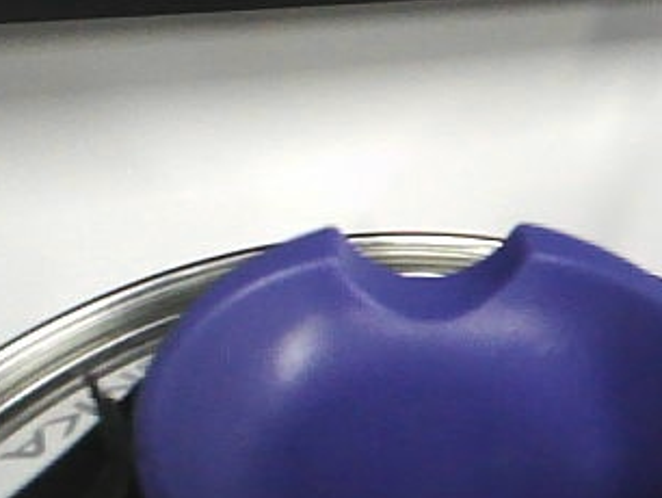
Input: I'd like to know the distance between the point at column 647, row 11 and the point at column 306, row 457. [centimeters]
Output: 40.1 cm.
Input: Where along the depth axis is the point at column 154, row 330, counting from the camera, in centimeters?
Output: 18.1 cm.
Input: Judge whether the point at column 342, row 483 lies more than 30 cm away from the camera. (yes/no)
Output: No.
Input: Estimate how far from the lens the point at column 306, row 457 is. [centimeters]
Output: 11.2 cm.
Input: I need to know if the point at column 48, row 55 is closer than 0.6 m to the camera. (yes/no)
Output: Yes.
